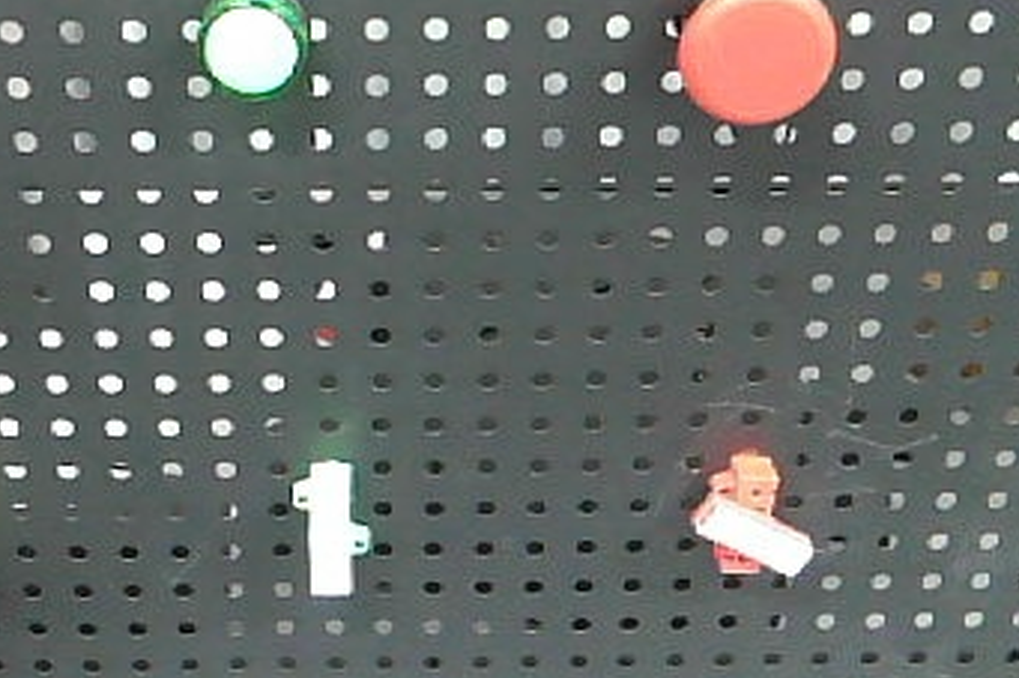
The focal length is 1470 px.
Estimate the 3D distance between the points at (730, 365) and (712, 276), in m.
0.032
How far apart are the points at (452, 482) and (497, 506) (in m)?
0.016
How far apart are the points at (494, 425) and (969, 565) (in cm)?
16.4
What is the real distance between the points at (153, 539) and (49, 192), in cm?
12.2
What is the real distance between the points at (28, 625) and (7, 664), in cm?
1.8
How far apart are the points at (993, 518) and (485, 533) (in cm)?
16.0
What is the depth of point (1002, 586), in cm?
47.3
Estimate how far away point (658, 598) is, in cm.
47.2
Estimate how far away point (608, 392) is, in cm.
43.4
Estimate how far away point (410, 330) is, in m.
0.425
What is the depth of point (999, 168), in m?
0.408
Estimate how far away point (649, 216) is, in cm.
40.8
